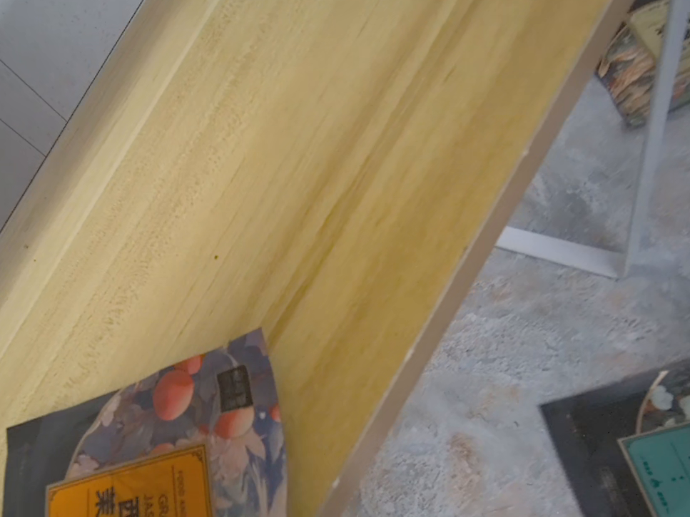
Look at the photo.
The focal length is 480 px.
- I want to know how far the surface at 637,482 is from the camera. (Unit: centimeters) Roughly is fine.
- Looks like 21 centimeters.
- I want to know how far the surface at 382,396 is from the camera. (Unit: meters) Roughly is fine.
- Somewhere near 0.09 meters.
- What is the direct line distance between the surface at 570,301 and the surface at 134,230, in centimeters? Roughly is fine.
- Around 20 centimeters.
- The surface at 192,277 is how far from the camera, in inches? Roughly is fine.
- Roughly 6 inches from the viewpoint.
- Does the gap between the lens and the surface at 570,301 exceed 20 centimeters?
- Yes
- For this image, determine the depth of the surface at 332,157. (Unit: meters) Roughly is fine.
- 0.13 meters from the camera.
